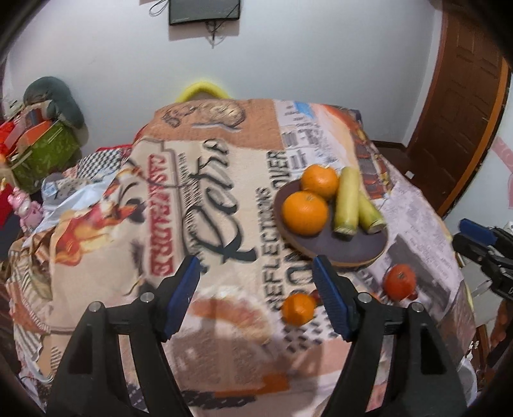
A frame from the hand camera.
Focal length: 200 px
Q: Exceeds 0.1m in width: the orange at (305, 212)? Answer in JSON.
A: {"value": false}
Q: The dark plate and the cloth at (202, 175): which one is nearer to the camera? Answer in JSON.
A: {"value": "dark plate"}
